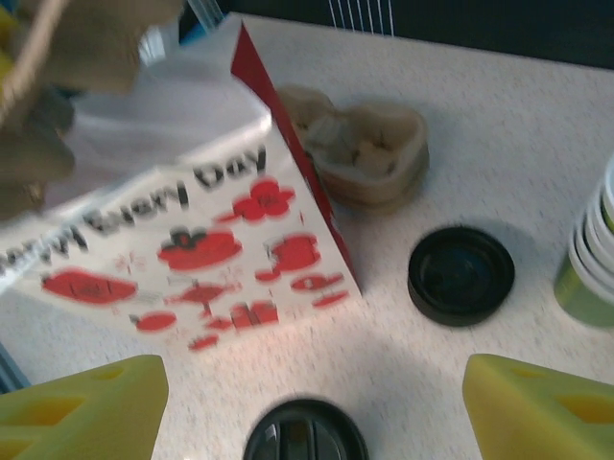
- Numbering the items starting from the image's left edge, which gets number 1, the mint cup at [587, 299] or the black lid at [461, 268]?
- The black lid
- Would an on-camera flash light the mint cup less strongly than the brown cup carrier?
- No
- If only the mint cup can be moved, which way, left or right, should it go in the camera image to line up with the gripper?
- Left
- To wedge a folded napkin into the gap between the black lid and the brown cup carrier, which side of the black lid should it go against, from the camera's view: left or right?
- Left
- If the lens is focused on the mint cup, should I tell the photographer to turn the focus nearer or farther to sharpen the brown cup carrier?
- Farther
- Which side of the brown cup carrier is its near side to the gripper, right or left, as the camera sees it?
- Left
